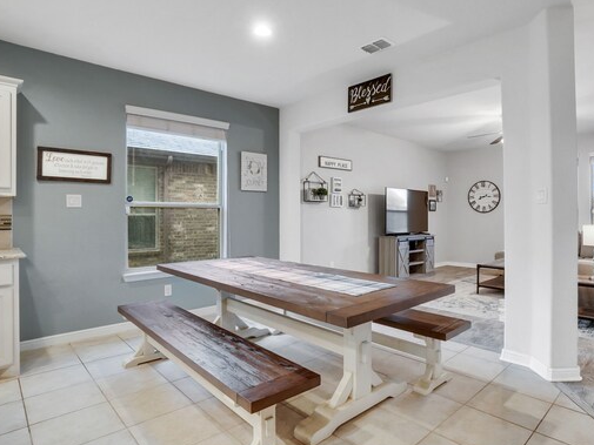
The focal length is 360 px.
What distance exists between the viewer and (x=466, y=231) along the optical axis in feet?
24.7

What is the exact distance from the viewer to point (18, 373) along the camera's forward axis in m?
2.71

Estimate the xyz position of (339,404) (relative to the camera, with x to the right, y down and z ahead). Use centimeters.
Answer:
(23, 97, 193)

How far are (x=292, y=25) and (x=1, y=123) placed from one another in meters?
2.21

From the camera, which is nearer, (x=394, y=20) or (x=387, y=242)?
(x=394, y=20)

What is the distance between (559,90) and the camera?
2.28m

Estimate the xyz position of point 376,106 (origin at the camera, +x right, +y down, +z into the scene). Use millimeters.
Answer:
(792, -1140, 3501)

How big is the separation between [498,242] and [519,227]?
5129 millimetres

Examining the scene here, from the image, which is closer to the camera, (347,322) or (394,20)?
(347,322)

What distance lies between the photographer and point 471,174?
7442 millimetres

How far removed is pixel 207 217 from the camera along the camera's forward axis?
4.25 meters

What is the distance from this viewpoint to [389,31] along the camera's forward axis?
2.70 metres

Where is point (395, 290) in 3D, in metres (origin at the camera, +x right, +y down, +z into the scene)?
(0.55, 0.37, 1.96)

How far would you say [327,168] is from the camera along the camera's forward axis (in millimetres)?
5369

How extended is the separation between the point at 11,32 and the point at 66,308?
2.25 m

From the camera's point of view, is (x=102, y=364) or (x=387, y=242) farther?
(x=387, y=242)

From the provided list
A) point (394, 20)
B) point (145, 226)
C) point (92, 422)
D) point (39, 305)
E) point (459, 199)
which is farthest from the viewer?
point (459, 199)

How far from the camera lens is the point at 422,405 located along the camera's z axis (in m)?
2.08

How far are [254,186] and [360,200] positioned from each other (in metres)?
2.06

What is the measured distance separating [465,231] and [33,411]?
7448 mm

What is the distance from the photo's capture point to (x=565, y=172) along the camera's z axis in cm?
227

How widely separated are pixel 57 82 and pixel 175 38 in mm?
1189

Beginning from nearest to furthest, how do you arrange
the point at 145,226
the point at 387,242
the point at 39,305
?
1. the point at 39,305
2. the point at 145,226
3. the point at 387,242
